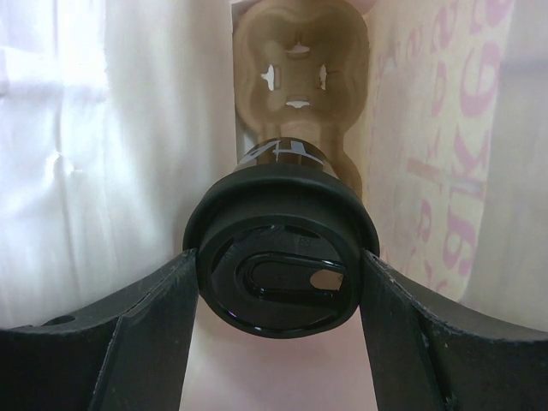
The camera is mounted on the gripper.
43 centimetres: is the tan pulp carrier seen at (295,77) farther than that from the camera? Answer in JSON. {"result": false}
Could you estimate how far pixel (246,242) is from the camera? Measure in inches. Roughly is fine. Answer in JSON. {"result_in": 5}
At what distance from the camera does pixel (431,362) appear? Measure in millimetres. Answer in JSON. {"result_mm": 68}
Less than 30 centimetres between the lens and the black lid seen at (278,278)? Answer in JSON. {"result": true}
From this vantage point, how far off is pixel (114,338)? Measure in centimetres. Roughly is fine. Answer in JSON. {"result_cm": 6}
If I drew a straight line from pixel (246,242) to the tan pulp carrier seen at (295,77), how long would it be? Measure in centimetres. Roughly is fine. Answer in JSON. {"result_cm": 17}
